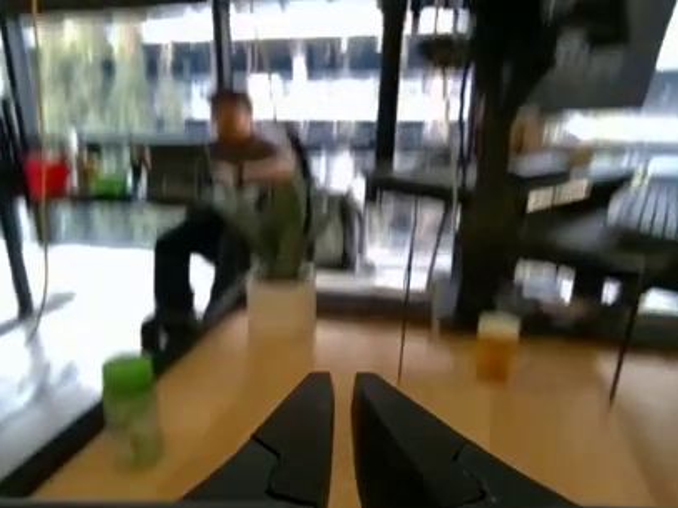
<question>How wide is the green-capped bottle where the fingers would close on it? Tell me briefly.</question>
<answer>Roughly 0.043 m.</answer>
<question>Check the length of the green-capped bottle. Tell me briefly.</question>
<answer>About 0.102 m, I think.</answer>
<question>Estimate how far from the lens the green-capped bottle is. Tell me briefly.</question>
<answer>Depth: 0.466 m.</answer>
